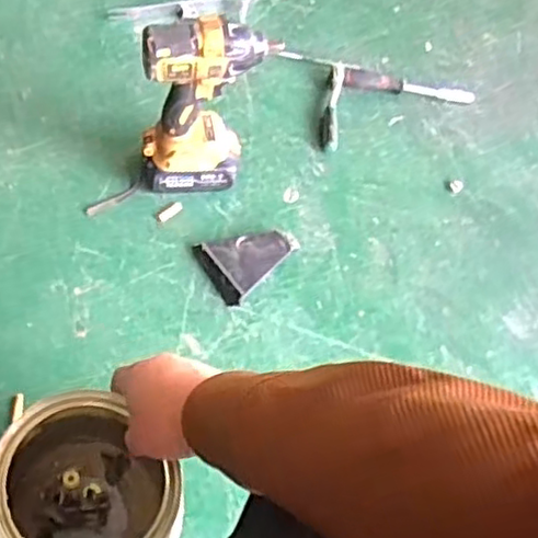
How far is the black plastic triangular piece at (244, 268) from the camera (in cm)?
90.7
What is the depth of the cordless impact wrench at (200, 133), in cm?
85.4
